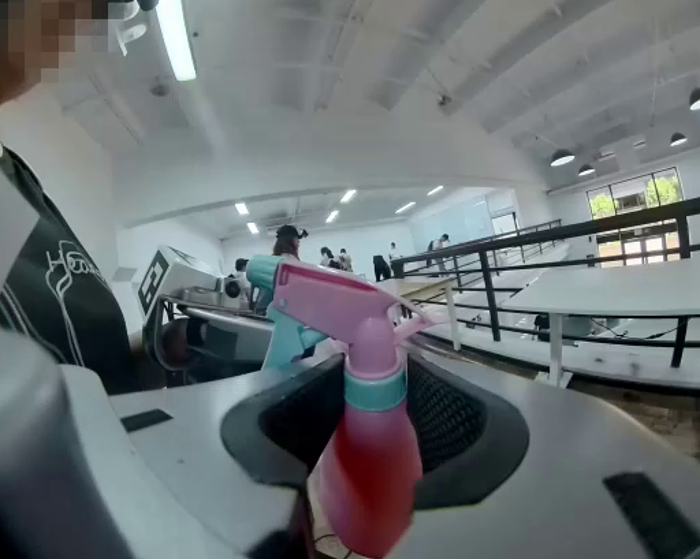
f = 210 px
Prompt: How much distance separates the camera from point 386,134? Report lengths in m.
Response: Close to 2.976 meters.

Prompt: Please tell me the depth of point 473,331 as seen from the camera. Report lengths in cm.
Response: Estimated at 200.0 centimeters.

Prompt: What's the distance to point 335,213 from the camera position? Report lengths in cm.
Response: Looks like 656.4 centimeters.

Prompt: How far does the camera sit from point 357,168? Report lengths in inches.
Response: Roughly 114.7 inches from the viewpoint.

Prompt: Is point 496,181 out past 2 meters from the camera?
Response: Yes.

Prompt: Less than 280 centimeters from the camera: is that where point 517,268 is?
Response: Yes.

